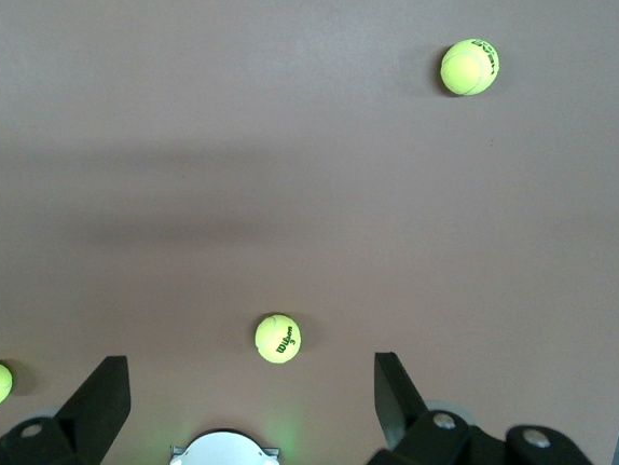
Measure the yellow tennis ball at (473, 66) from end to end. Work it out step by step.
True size ~ 6.5 cm
Edge pixels: (441, 66), (498, 66)
Size in pixels = 498 - 441 = 57 px
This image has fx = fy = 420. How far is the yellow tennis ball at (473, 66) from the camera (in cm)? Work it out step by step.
Distance from the camera = focal length * true size / size in pixels = 420 * 6.5 / 57 = 47.9 cm
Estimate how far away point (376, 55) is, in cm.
54.7
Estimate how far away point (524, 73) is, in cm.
55.2
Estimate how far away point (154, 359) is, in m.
0.672
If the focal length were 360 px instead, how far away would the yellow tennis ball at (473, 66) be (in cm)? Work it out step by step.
Distance from the camera = focal length * true size / size in pixels = 360 * 6.5 / 57 = 41.1 cm
